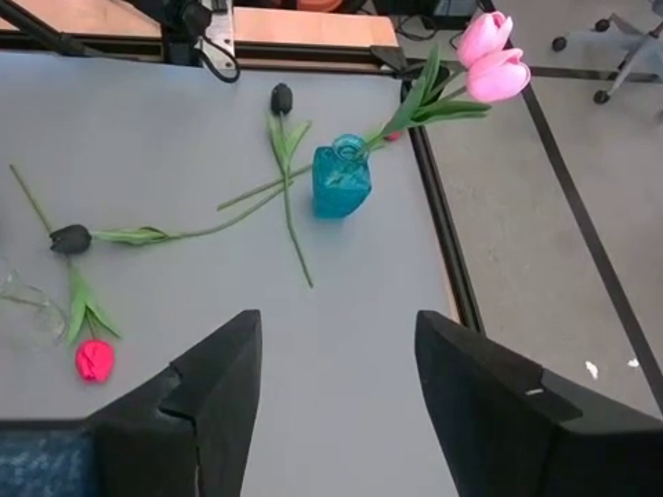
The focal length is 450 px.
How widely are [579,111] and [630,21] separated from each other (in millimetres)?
833

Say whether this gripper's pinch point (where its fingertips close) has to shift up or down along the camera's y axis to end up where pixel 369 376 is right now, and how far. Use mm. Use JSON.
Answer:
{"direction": "down", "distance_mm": 134}

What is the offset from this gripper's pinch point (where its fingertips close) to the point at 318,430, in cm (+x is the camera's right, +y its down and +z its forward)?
(-1.8, 18.5, 39.1)

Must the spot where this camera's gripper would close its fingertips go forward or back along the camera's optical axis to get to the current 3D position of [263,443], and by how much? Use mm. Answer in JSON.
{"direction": "forward", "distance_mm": 371}

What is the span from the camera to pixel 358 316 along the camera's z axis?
0.57 metres

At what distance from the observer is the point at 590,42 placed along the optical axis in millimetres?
2442

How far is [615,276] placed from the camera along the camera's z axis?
1.80m

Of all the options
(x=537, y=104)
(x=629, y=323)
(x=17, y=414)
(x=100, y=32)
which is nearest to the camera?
(x=17, y=414)

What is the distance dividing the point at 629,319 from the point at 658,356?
0.493 feet

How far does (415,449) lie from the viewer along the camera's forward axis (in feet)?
1.69

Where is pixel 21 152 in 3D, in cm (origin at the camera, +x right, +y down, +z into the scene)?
(-41.9, -13.0, 57.1)

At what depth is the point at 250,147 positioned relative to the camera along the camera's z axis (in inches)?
25.82

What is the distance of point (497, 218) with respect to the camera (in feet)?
5.93

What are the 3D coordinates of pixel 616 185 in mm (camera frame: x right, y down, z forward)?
(1237, -273, 2039)

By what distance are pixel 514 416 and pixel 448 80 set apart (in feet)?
1.34

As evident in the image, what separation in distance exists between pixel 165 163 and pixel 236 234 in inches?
5.84

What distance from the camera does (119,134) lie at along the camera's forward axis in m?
0.62

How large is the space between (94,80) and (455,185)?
1.46 meters

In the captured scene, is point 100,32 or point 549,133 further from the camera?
point 549,133

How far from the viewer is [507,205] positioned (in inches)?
72.94

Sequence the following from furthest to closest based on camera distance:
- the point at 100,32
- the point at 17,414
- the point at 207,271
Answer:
the point at 100,32 > the point at 207,271 > the point at 17,414

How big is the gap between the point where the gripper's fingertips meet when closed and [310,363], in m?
0.44

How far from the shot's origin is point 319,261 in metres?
0.60

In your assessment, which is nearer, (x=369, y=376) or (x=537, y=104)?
(x=369, y=376)

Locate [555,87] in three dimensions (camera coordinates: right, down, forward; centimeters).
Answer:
(109.5, -78.9, 227.8)

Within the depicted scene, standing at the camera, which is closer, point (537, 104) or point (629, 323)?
point (629, 323)

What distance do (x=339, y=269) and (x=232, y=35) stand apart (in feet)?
1.45
